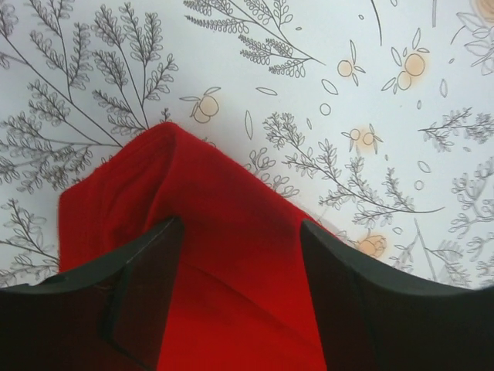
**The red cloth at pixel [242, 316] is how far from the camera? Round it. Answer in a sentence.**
From the look of it, the red cloth at pixel [242, 316] is 17 cm from the camera.

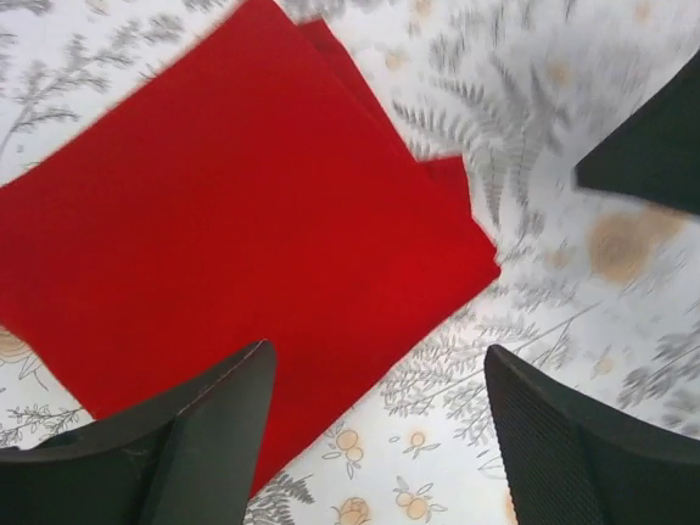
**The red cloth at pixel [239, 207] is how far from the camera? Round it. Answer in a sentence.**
From the look of it, the red cloth at pixel [239, 207] is 26 cm from the camera.

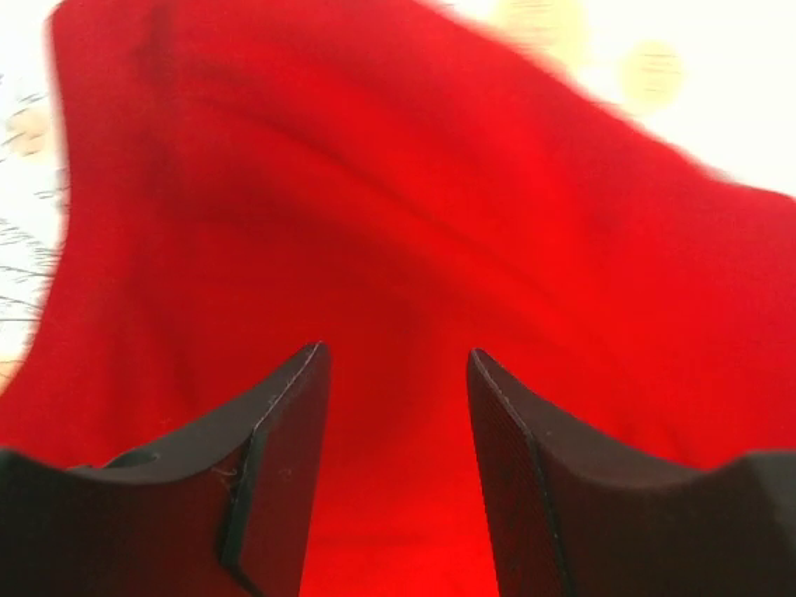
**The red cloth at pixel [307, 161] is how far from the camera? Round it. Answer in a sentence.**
From the look of it, the red cloth at pixel [307, 161] is 17 cm from the camera.

